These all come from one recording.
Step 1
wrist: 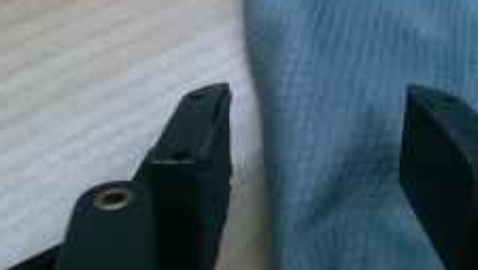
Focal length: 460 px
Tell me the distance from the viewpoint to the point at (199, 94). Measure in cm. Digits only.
9.6
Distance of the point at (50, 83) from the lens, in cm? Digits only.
12.8
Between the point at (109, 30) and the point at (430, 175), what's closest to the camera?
point at (430, 175)
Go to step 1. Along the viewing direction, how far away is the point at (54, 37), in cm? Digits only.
13.3
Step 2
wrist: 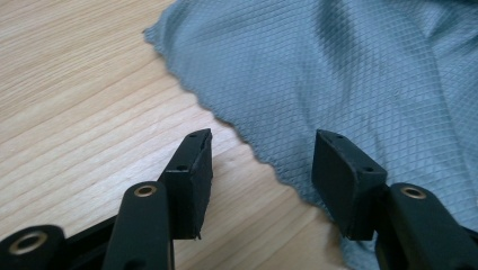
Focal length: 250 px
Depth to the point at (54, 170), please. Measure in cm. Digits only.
11.0
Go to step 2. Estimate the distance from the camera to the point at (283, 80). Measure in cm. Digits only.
13.0
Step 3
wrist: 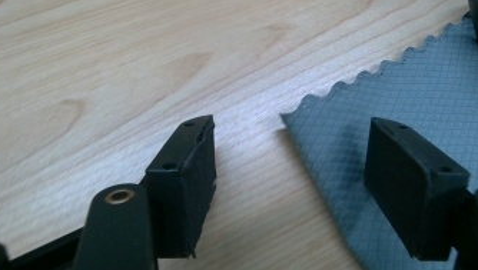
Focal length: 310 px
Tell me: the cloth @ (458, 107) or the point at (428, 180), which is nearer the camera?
point at (428, 180)
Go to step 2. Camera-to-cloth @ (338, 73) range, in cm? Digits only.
12.9
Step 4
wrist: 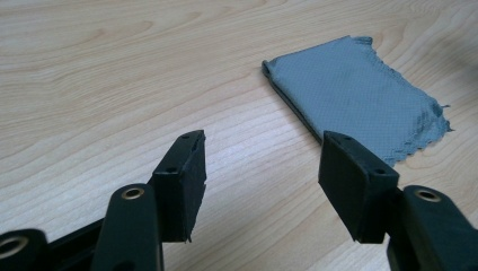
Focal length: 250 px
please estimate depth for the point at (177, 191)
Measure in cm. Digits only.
7.1
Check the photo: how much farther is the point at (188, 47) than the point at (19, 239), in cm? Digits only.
16.1
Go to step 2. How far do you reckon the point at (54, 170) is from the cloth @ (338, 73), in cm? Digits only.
14.6
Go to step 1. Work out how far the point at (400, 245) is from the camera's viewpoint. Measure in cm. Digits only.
9.4
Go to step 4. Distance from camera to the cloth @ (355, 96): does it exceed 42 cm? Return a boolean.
false
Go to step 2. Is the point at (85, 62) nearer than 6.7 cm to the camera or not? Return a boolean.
false
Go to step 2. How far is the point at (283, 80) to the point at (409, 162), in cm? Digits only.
7.0
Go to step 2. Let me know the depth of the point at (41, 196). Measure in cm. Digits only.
10.5
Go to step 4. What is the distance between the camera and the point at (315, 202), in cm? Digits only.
15.3
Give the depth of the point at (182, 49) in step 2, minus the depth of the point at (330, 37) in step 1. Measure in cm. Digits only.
2.1
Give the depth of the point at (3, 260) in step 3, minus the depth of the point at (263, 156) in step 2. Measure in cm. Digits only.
-5.6
